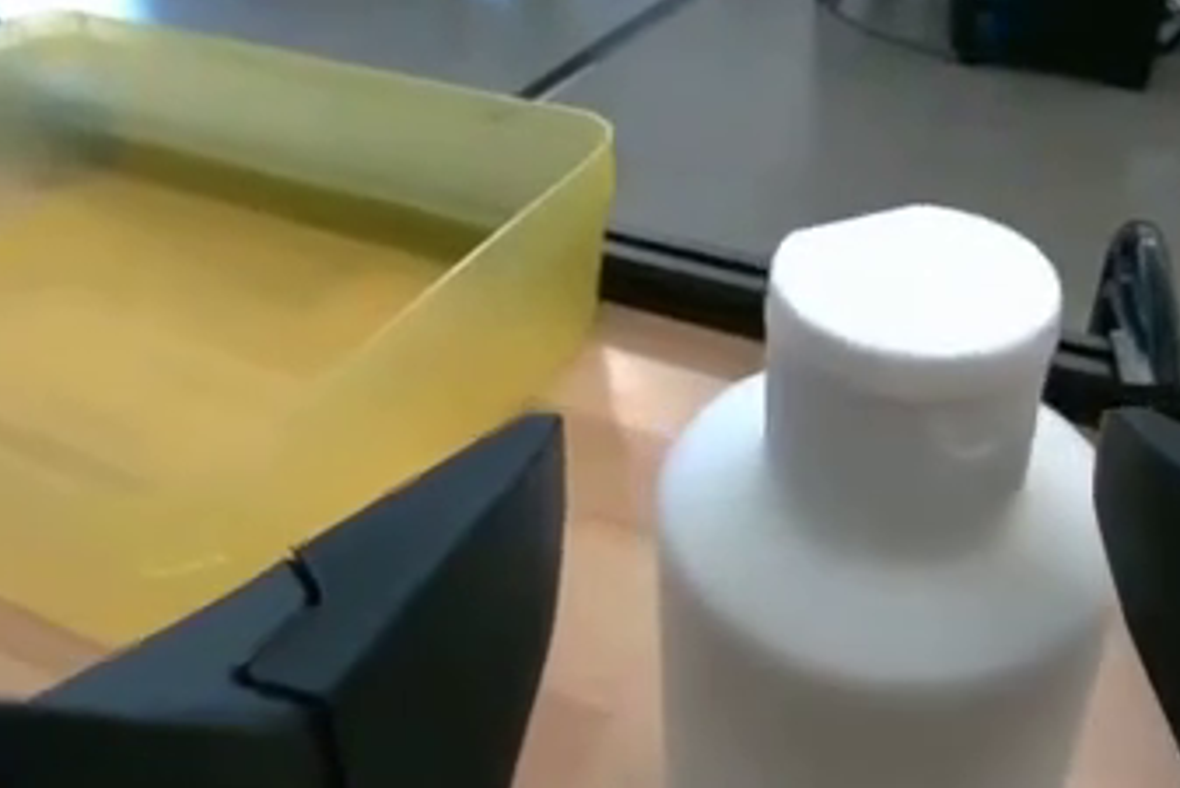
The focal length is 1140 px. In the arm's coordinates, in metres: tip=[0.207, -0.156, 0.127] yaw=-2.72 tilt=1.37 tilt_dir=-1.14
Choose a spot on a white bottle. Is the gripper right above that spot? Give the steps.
White bottle: pixel (905, 530)
Going straight down, the gripper lands at: (859, 468)
Offset right in the image ≈ 0.003 m
Offset up in the image ≈ -0.007 m
Image right, in the arm's axes = (cos(yaw), sin(yaw)) = (cos(-2.72), sin(-2.72)) = (-0.912, -0.409)
Image up, in the arm's axes = (-sin(yaw), cos(yaw)) = (0.409, -0.912)
Move = offset right · image right + offset up · image up = 0.003 · (-0.912, -0.409) + (-0.007) · (0.409, -0.912) = (-0.006, 0.005) m
Target = tip + move = (0.207, -0.156) + (-0.006, 0.005) = (0.201, -0.151) m
Distance to move = √((-0.006)² + 0.005²) = 0.008 m
Lined up (within 0.02 m)? 0.008 < 0.02, so yes
